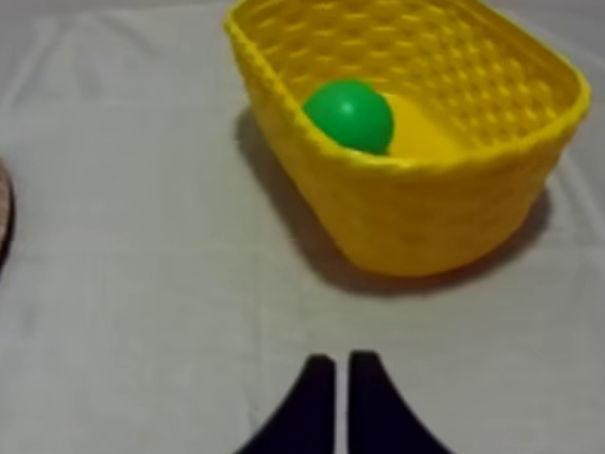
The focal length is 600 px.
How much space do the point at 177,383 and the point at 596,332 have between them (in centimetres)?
23.8

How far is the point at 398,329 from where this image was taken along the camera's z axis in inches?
12.48

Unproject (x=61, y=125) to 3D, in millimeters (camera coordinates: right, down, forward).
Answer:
(-199, -83, 454)

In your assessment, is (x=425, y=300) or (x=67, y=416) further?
(x=425, y=300)

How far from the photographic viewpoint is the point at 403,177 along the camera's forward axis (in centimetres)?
26.5

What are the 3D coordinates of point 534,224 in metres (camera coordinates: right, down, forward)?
(0.154, -0.002, 0.375)

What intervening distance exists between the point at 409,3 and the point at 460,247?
0.213 m

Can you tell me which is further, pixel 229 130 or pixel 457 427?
pixel 229 130

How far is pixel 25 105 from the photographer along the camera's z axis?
0.478 metres

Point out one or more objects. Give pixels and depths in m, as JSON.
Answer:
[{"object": "pear", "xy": [348, 115], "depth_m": 0.387}, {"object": "yellow basket", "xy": [447, 207], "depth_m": 0.287}]

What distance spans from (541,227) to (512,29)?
0.135 meters

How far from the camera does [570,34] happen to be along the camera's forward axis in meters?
0.587

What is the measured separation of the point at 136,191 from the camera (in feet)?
1.303

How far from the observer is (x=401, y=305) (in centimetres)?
32.9

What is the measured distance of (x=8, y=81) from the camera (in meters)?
0.510

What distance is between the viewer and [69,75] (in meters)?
0.510

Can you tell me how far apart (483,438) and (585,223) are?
18.6cm

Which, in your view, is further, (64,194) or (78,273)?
(64,194)
